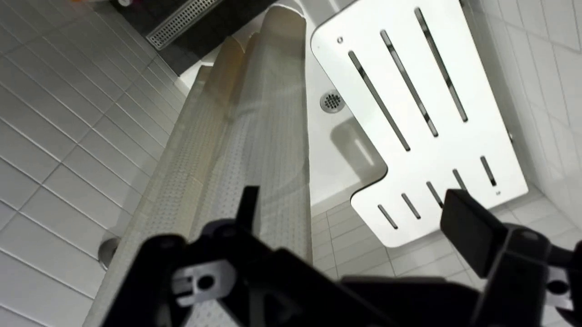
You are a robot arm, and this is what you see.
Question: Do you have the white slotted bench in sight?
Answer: yes

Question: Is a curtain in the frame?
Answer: yes

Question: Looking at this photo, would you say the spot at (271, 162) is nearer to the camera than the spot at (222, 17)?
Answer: yes

